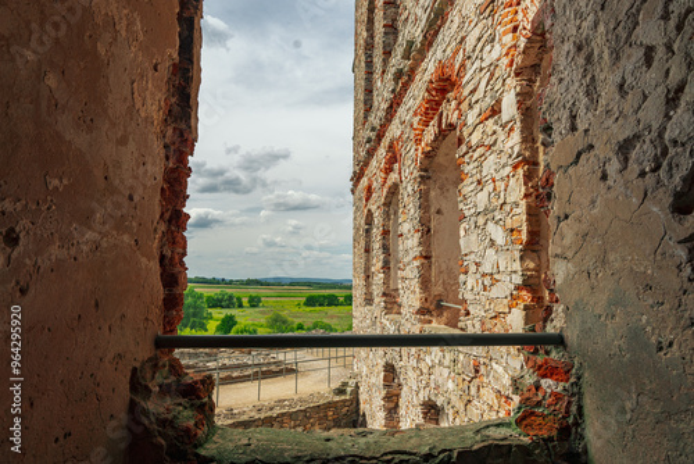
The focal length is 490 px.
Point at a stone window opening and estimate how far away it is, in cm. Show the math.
Position in the image: (535, 171)
Edges: (535, 35), (540, 321)
Apparent size = √((540 − 535)² + (321 − 35)²) = 286 px
True size ≈ 220.0 cm
Depth = focal length × true size ÷ apparent size = 490 × 220.0 ÷ 286 = 376.9 cm
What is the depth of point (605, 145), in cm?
222.0
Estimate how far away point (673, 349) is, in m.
1.914
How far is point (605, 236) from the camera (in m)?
2.230
